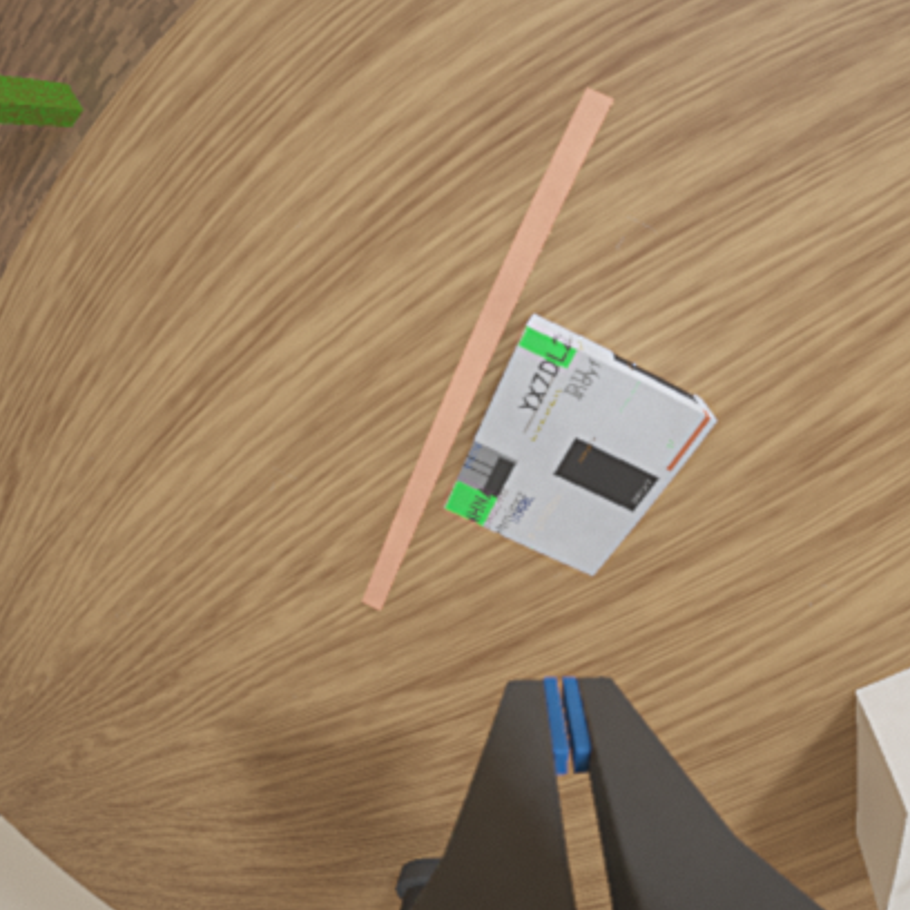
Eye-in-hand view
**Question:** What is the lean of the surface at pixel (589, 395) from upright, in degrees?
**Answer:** 73 deg.

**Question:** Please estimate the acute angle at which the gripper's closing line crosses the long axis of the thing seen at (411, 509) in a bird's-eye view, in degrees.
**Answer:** 65 deg.

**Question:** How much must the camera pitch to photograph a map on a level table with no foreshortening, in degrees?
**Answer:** 25 deg.

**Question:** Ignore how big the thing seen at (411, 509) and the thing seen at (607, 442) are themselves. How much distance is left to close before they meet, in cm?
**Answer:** 0.7 cm.

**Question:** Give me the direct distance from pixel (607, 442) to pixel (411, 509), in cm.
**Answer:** 8.4 cm.

